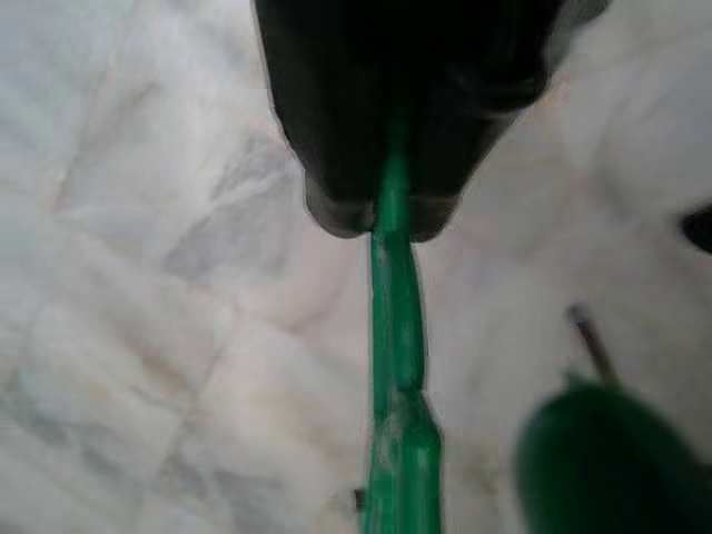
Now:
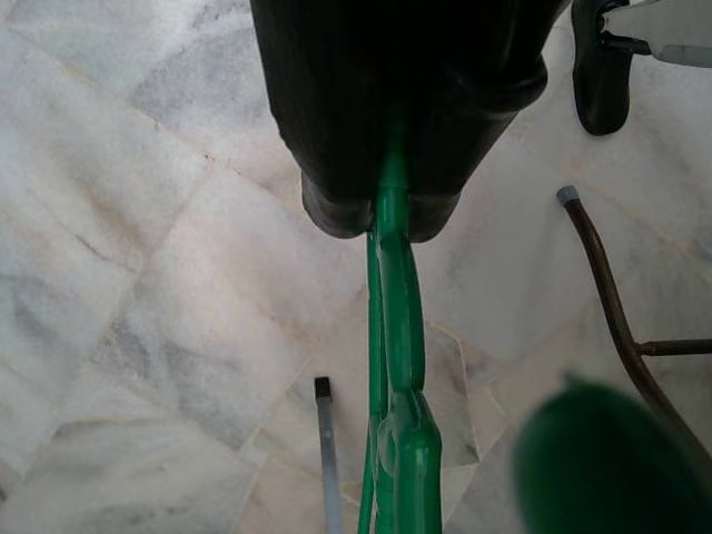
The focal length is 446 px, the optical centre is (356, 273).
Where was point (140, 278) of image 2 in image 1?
[188, 416]
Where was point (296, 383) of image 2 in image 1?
[336, 494]
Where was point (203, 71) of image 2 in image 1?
[225, 235]
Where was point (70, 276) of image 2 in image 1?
[128, 420]
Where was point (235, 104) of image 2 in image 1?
[257, 261]
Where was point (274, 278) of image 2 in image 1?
[307, 408]
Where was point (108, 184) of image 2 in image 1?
[152, 339]
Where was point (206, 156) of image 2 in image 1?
[236, 308]
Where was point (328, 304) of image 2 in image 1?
[357, 426]
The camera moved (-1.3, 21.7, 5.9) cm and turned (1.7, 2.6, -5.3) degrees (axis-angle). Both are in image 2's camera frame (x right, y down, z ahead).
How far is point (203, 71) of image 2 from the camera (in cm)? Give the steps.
Same point in image 1: (225, 235)
Lens distortion: small
With the camera's turn undone = (225, 235) rotated by (-1.7, -2.6, 5.3) degrees = (207, 235)
Parallax in y = 235 − 71 = 164 px
Pixels from centre = 235 − 273 = -38 px
Depth = (focal length × move down − pixels from centre × move ahead) / parallax = (446 × 21.7 − (-38) × 5.9) / 164 = (9678.2 − (-224.2)) / 164 = 9902.4 / 164 = 60.4 cm
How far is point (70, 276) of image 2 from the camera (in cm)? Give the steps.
Same point in image 1: (128, 420)
Lens distortion: small
With the camera's turn undone = (128, 420) rotated by (-1.7, -2.6, 5.3) degrees = (86, 415)
Parallax in y = 415 − 276 = 139 px
Pixels from centre = 415 − 273 = 142 px
Depth = (focal length × move down − pixels from centre × move ahead) / parallax = (446 × 21.7 − 142 × 5.9) / 139 = (9678.2 − 837.8) / 139 = 8840.4 / 139 = 63.6 cm
